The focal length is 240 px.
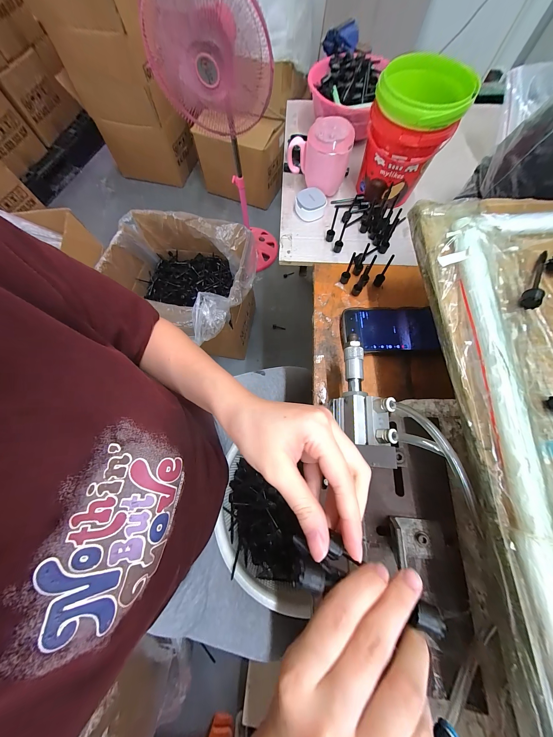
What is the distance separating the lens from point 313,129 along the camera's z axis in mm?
402

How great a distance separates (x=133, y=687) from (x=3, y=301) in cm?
85.7

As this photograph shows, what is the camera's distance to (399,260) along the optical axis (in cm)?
43.6

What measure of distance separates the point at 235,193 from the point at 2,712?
1.72m

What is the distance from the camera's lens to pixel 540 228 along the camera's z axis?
25.7 centimetres

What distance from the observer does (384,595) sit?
0.14 meters

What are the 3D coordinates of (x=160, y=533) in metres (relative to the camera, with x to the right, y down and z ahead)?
(-0.097, 0.138, 0.198)

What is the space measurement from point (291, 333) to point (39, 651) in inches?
44.22

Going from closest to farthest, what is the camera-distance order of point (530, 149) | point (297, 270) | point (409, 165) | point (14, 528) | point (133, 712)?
point (14, 528) < point (530, 149) < point (409, 165) < point (133, 712) < point (297, 270)

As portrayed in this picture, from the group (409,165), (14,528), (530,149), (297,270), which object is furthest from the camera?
(297,270)

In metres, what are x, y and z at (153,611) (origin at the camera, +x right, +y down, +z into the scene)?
(-0.107, 0.211, 0.205)

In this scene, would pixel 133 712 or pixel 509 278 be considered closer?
pixel 509 278

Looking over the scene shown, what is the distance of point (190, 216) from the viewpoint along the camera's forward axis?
798mm

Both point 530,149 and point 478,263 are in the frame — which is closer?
point 478,263

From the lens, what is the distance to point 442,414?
11.37 inches

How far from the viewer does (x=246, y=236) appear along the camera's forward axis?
0.80 metres

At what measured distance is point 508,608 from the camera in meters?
0.17

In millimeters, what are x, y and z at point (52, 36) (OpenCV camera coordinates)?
(-1027, -1519, 1083)

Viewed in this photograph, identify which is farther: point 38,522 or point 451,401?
point 451,401

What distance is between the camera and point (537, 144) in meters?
0.28

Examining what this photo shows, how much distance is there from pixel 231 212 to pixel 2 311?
1657mm

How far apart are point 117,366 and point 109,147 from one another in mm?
1975

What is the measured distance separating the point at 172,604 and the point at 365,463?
0.42 meters
